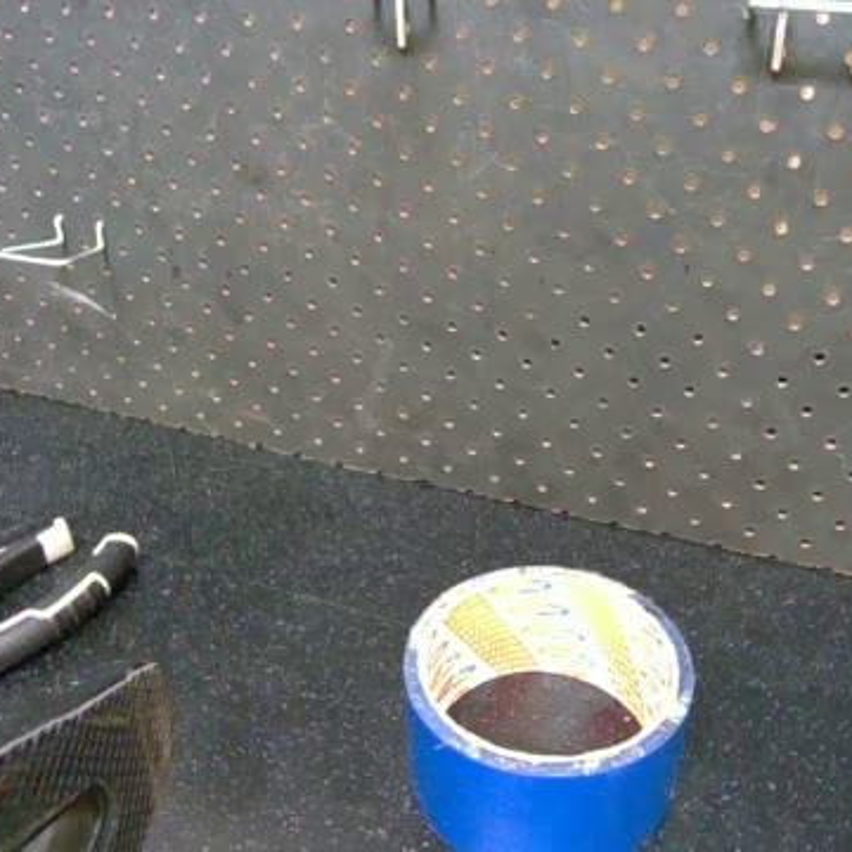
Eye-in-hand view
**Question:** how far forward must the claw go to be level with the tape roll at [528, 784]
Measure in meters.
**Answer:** 0.066m

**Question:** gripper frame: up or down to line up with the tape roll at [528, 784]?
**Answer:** Down

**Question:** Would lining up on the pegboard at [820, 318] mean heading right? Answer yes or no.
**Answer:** Yes

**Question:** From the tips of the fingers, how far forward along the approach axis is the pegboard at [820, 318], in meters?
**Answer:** 0.237m

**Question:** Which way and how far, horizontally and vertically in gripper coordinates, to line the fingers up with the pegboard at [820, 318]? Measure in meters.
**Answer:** Right: 0.117m, down: 0.037m

